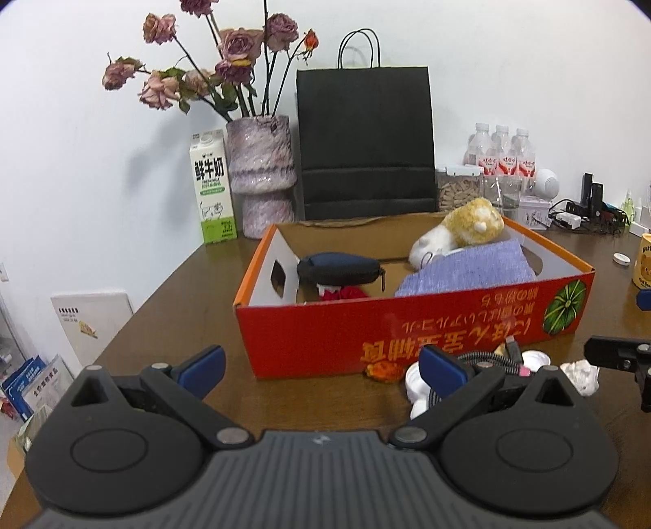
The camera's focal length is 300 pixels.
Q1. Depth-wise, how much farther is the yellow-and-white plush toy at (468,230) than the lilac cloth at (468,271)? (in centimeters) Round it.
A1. 5 cm

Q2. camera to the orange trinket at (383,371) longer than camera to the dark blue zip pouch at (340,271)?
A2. Nope

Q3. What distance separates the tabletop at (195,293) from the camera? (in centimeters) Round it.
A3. 40 cm

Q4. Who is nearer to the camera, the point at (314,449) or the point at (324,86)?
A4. The point at (314,449)

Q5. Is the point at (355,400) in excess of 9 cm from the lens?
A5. Yep

